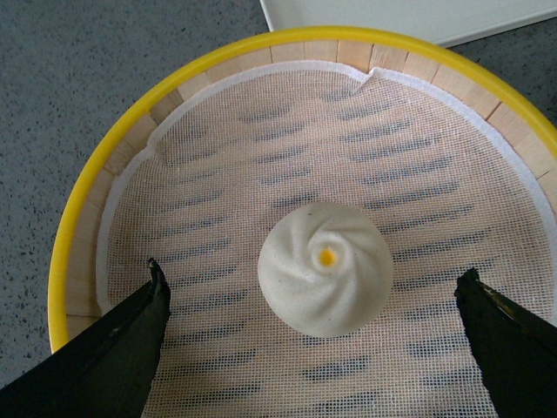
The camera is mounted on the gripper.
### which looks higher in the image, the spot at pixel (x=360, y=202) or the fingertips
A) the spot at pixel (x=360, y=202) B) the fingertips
A) the spot at pixel (x=360, y=202)

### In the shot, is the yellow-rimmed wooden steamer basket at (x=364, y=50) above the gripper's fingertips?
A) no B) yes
B) yes

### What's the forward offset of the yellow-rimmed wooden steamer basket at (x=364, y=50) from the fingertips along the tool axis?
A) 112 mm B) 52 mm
A) 112 mm

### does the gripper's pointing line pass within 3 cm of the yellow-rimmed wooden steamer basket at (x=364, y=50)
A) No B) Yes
A) No

